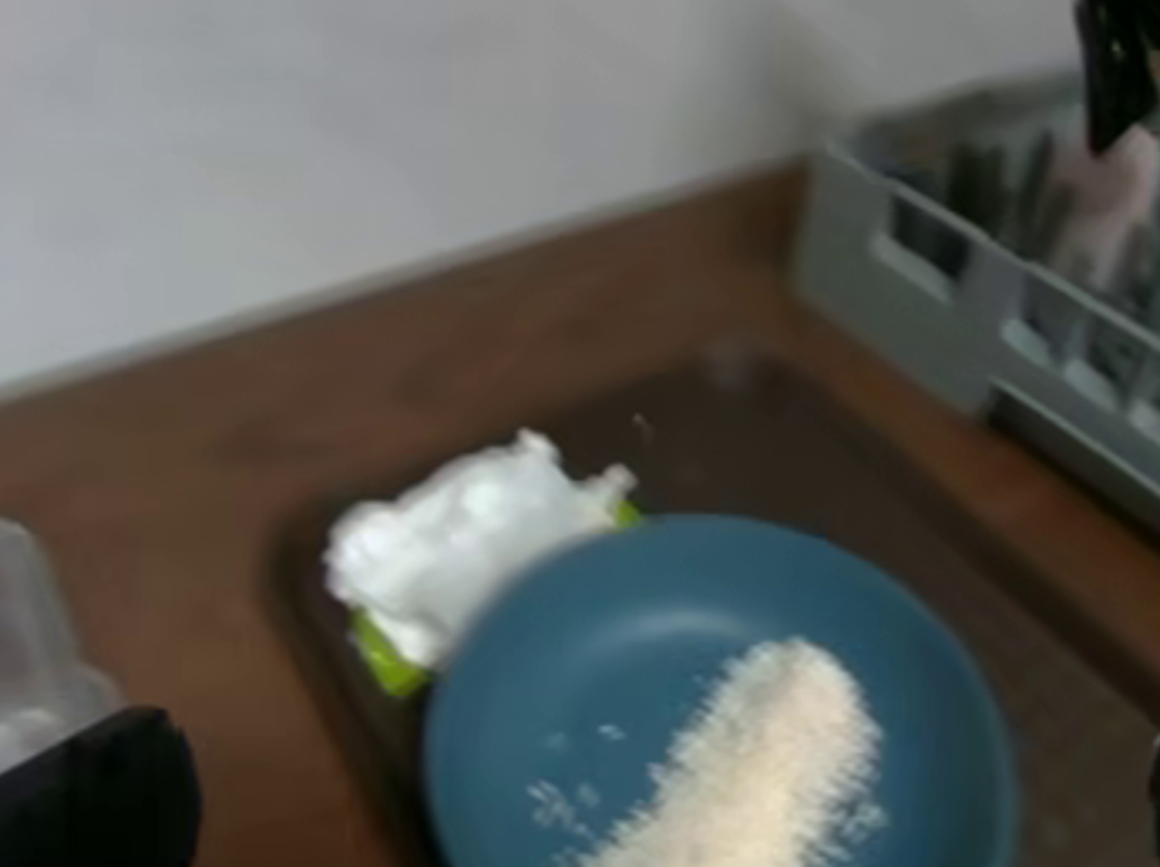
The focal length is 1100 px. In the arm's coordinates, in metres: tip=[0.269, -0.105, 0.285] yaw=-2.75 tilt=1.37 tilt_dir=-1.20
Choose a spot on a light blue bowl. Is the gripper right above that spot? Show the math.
Light blue bowl: at (580, 673)
Going straight down, the gripper lands: below the picture
Gap right in the picture ≈ -0.013 m
Gap up in the picture ≈ 0.224 m
Picture right, in the arm's axes = (cos(yaw), sin(yaw)) = (cos(-2.75), sin(-2.75)) = (-0.924, -0.382)
Picture up, in the arm's axes = (-sin(yaw), cos(yaw)) = (0.382, -0.924)
Move = gap right × picture right + gap up × picture up = -0.013 × (-0.924, -0.382) + 0.224 × (0.382, -0.924) = (0.098, -0.202) m
New position = tip + move = (0.269, -0.105) + (0.098, -0.202) = (0.367, -0.307) m
Distance to move = √(0.098² + (-0.202)²) = 0.225 m
Lined up (within 0.02 m)? 0.225 ≥ 0.02, so no
